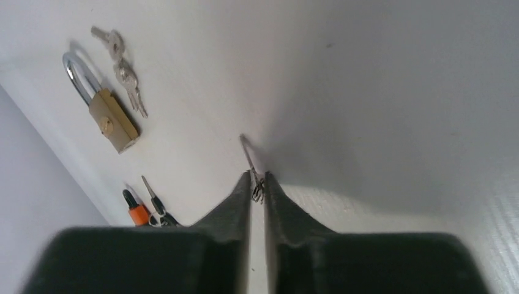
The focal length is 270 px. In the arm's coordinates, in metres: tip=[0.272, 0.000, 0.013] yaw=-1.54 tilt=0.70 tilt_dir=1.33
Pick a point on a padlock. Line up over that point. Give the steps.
Padlock: pixel (117, 128)
Where the gripper would land: (265, 171)
Error right in the picture ≈ -0.153 m
Error up in the picture ≈ -0.032 m, ignoring height (the point only appears above the landing spot because of the viewpoint)
Picture right, in the arm's axes = (cos(yaw), sin(yaw)) = (cos(-1.54), sin(-1.54)) = (0.031, -1.000)
Picture up, in the arm's axes = (-sin(yaw), cos(yaw)) = (1.000, 0.031)
Move = error right · picture right + error up · picture up = -0.153 · (0.031, -1.000) + (-0.032) · (1.000, 0.031) = (-0.037, 0.152) m
New position = tip + move = (0.272, 0.000) + (-0.037, 0.152) = (0.235, 0.152) m
Distance to move = √((-0.037)² + 0.152²) = 0.156 m
Lined up to begin with (within 0.02 m)? 0.156 ≥ 0.02, so no
